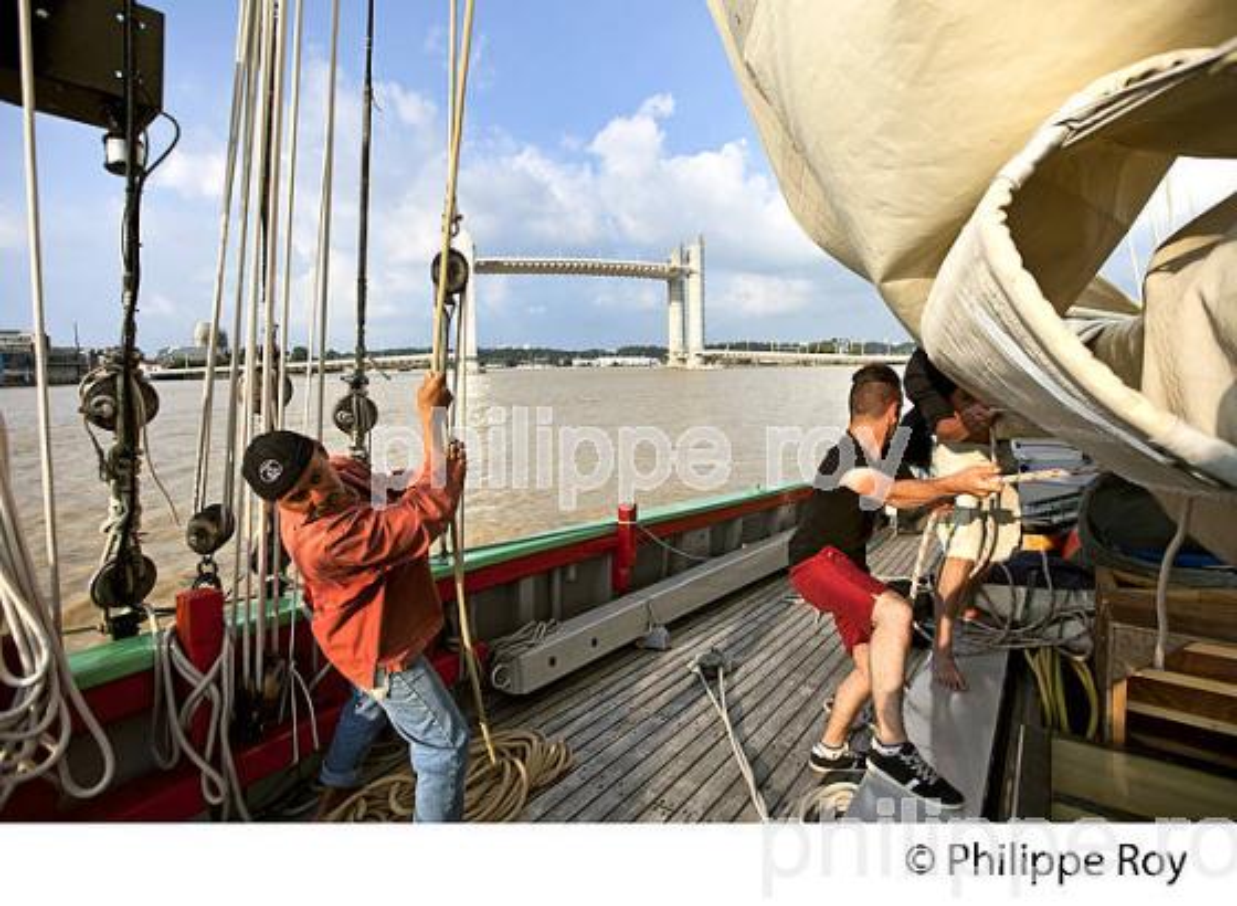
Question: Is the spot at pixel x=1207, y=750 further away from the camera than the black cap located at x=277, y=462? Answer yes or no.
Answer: yes

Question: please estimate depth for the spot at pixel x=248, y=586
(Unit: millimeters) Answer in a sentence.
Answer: The spot at pixel x=248, y=586 lies at roughly 2752 millimeters from the camera.

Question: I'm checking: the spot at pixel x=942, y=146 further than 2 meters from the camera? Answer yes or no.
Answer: no

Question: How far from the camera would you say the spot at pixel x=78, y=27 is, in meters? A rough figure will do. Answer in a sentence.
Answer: Looking through the camera, the spot at pixel x=78, y=27 is about 2.52 meters away.

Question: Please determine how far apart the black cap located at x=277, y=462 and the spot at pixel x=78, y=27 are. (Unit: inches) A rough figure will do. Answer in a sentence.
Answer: The distance of the black cap located at x=277, y=462 from the spot at pixel x=78, y=27 is about 63 inches.

